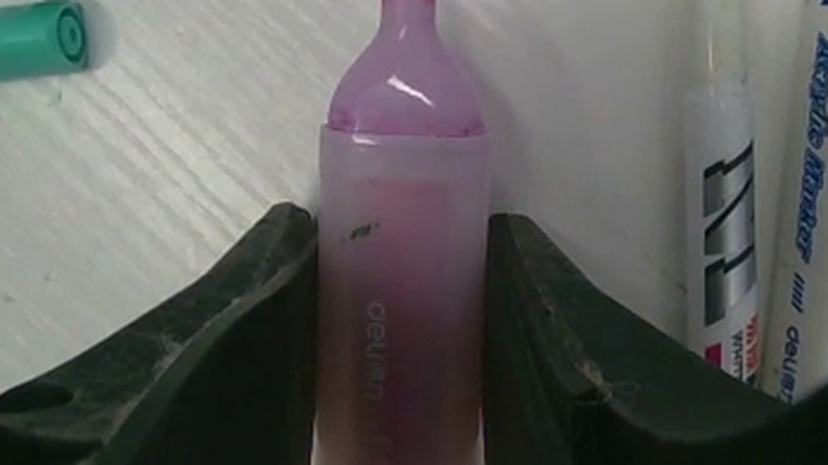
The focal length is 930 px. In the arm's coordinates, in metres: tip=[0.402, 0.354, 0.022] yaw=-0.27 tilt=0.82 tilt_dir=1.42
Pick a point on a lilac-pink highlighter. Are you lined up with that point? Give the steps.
Lilac-pink highlighter: pixel (404, 212)
Going straight down, the gripper lands at: (400, 232)
Error right in the image ≈ 0.004 m
Error up in the image ≈ 0.007 m
Image right, in the arm's axes = (cos(yaw), sin(yaw)) = (cos(-0.27), sin(-0.27)) = (0.964, -0.267)
Image up, in the arm's axes = (-sin(yaw), cos(yaw)) = (0.267, 0.964)
Move = error right · image right + error up · image up = 0.004 · (0.964, -0.267) + 0.007 · (0.267, 0.964) = (0.006, 0.006) m
New position = tip + move = (0.402, 0.354) + (0.006, 0.006) = (0.408, 0.360) m
Distance to move = √(0.006² + 0.006²) = 0.008 m
Lined up (within 0.02 m)? 0.008 < 0.02, so yes
